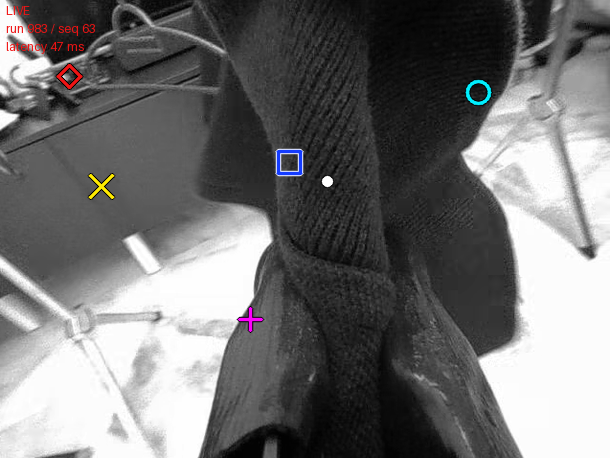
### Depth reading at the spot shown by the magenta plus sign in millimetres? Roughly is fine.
63 mm.

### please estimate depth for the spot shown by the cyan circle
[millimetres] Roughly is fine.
74 mm.

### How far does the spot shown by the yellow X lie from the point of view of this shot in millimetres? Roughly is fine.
933 mm.

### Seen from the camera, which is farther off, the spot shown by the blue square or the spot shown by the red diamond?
The spot shown by the red diamond.

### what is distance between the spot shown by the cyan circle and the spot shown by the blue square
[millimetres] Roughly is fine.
41 mm.

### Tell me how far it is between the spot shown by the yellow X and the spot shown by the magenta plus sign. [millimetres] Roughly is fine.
1001 mm.

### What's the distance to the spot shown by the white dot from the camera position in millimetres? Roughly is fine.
59 mm.

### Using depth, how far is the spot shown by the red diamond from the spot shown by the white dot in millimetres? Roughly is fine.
1159 mm.

